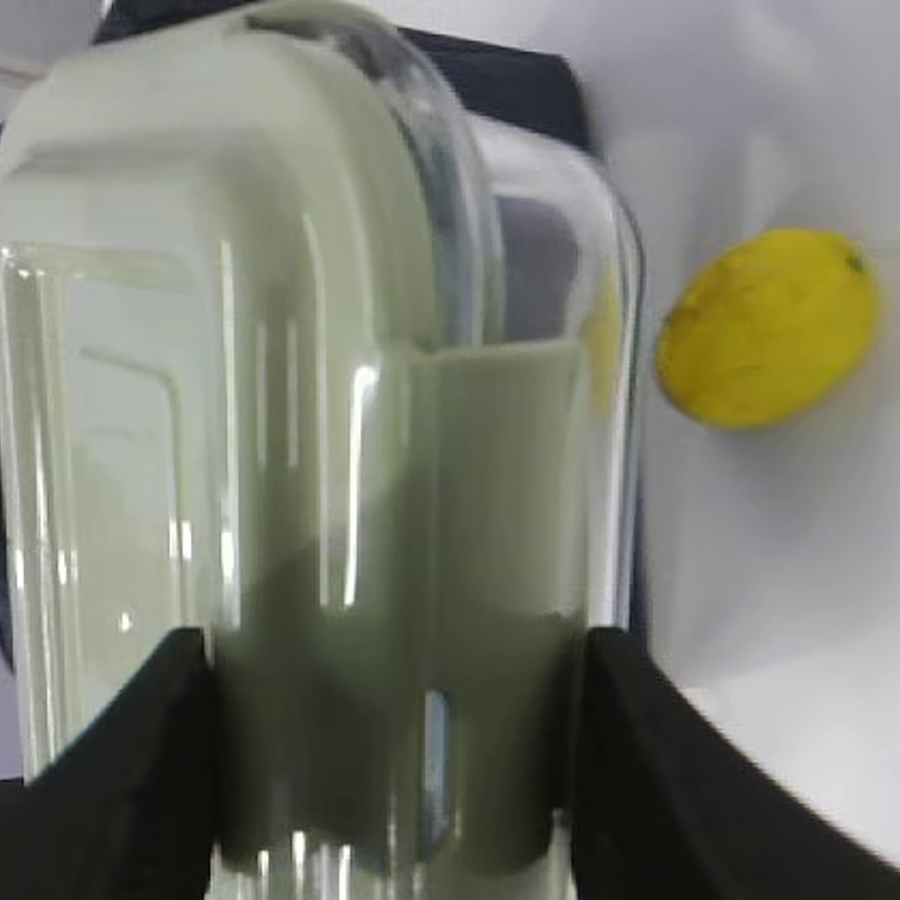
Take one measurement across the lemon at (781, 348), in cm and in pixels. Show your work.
Actual size ≈ 4.9 cm
Edges: (718, 258), (818, 401)
Size in the image = √((818 - 718)² + (401 - 258)²) = 174 px
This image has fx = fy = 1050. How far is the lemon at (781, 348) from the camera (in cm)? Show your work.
Distance = focal length · actual size / size in the image = 1050 · 4.9 / 174 = 29.6 cm
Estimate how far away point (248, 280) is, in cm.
9.3
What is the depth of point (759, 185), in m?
0.33
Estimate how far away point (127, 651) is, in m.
0.13
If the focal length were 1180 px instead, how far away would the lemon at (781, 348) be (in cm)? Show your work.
Distance = focal length · actual size / size in the image = 1180 · 4.9 / 174 = 33.2 cm
